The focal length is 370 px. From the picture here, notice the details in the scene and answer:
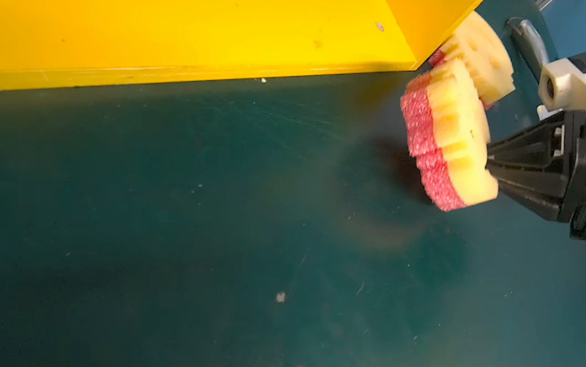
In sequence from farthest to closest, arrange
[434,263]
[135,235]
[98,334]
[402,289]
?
[434,263] → [402,289] → [135,235] → [98,334]

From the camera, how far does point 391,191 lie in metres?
0.28

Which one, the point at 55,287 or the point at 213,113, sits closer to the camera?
the point at 55,287

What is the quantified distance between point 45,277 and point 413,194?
0.783 ft

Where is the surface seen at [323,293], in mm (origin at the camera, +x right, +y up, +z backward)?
(19, -64, -220)

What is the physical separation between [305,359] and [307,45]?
8.09 inches

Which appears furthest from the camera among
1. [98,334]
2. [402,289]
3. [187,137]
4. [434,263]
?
[434,263]

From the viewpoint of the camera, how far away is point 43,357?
0.16m

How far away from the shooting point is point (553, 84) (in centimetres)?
29.3

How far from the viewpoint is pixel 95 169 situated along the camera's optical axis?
7.78 inches

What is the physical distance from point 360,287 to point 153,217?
12.8cm

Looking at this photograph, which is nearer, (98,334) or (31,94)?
(98,334)

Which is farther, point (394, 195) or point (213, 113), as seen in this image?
point (394, 195)

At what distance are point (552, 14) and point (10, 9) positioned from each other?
79.4 centimetres

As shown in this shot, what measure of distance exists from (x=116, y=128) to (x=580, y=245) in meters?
0.48

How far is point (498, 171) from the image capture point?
0.26 m

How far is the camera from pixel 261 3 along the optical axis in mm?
285

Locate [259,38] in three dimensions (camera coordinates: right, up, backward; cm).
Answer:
(-2.0, 8.9, -27.0)

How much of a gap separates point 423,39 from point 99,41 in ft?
0.85

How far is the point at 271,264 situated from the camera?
21.4cm

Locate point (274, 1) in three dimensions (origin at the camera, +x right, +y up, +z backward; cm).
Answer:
(-1.0, 12.1, -29.2)

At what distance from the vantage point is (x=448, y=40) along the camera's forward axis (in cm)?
36.7

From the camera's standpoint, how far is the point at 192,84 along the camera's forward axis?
244 mm
